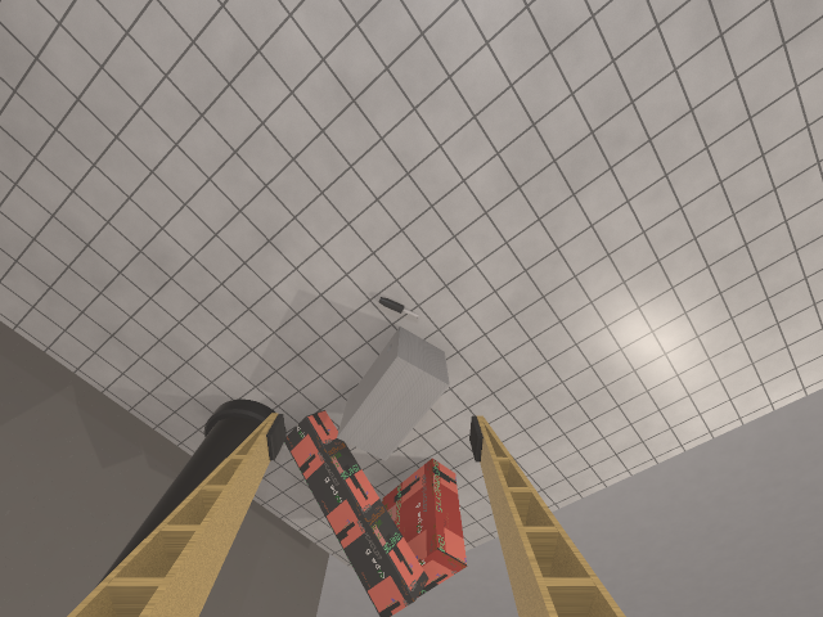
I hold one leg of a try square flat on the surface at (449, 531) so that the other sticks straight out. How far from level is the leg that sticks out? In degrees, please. 0
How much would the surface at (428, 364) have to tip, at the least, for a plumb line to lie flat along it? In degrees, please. 0
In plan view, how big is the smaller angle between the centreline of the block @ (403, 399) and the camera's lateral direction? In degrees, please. 57
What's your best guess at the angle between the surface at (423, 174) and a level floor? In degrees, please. 0
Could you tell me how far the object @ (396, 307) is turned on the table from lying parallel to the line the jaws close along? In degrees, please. 24
